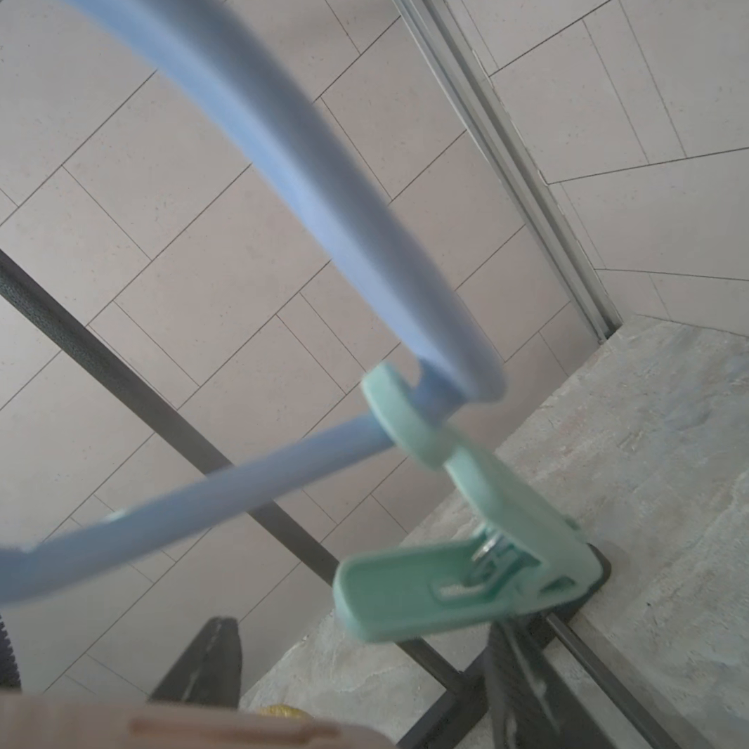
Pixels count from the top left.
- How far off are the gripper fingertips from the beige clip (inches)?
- 1.8 in.
